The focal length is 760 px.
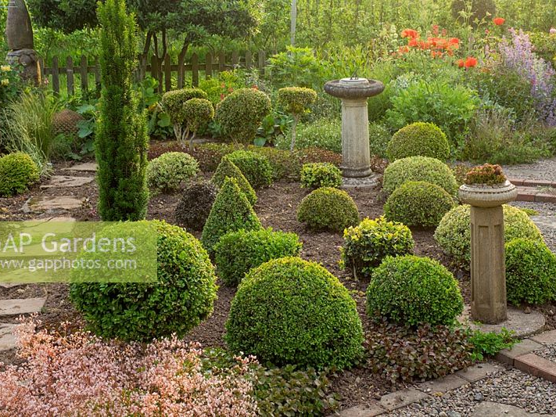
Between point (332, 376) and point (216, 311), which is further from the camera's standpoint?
point (216, 311)

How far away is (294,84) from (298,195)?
4418mm

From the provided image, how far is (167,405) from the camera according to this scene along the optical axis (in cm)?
342

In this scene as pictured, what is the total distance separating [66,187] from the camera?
8.39m

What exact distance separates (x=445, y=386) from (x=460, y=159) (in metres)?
5.76

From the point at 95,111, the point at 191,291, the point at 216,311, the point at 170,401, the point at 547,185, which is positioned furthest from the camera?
the point at 95,111

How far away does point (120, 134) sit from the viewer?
5.87 m

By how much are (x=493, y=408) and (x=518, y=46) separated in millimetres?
8288

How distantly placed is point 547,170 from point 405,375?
570 cm

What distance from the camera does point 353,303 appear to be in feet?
14.7

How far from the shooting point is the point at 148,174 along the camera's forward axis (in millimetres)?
8072

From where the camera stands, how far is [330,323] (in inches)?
167

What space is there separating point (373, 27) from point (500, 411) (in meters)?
12.4

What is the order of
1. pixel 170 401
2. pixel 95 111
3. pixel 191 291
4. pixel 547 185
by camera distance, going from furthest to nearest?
pixel 95 111 > pixel 547 185 > pixel 191 291 > pixel 170 401

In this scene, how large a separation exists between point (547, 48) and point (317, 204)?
7.64 m

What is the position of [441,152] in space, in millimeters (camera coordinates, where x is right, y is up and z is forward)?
(1836, 633, 8488)

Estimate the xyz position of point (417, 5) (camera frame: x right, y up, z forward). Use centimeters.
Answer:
(321, 464, 1732)

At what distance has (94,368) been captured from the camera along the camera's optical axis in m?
3.75

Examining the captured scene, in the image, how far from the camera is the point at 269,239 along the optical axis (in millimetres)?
5626

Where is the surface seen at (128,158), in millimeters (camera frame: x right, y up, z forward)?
(-1171, 392, 5938)

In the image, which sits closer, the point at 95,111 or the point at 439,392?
the point at 439,392

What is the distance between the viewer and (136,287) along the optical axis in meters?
4.06

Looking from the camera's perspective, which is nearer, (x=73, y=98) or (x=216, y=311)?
(x=216, y=311)
